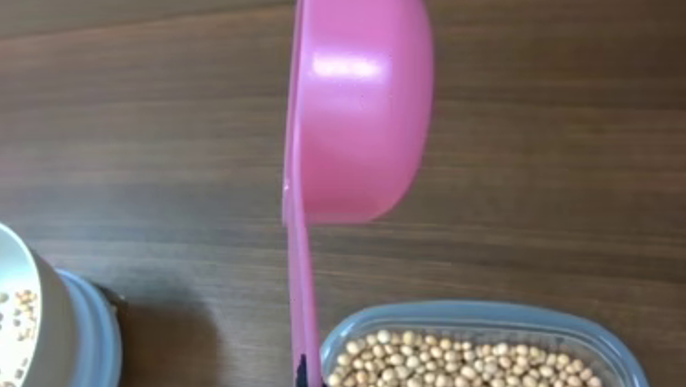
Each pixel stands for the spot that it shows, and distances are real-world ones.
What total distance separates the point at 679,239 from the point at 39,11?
0.584 meters

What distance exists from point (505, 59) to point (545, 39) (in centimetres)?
3.2

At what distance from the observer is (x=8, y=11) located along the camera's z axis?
0.583 metres

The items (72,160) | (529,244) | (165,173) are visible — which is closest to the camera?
(529,244)

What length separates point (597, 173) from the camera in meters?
0.389

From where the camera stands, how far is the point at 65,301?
37.3cm

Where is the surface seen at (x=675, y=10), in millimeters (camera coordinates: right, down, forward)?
(235, -129, 425)

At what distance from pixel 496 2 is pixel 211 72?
0.243 m

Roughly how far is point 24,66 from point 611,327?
1.892 feet

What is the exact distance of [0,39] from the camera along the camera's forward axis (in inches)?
24.58

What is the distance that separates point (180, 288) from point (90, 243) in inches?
3.85

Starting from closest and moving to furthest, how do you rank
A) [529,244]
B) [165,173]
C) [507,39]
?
1. [529,244]
2. [507,39]
3. [165,173]

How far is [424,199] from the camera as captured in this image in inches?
16.24

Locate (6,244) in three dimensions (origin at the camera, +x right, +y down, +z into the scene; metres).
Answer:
(-0.223, 0.034, 0.386)

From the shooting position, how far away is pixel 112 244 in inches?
18.38

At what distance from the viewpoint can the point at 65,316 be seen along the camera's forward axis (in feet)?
1.199

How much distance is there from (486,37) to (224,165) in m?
0.226

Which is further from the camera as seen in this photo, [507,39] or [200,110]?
[200,110]

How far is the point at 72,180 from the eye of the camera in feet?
1.668

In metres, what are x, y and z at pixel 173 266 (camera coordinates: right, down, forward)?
(-0.127, 0.055, 0.442)

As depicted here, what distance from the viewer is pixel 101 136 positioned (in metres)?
0.522

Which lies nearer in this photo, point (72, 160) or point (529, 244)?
point (529, 244)

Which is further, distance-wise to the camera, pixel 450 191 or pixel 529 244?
pixel 450 191
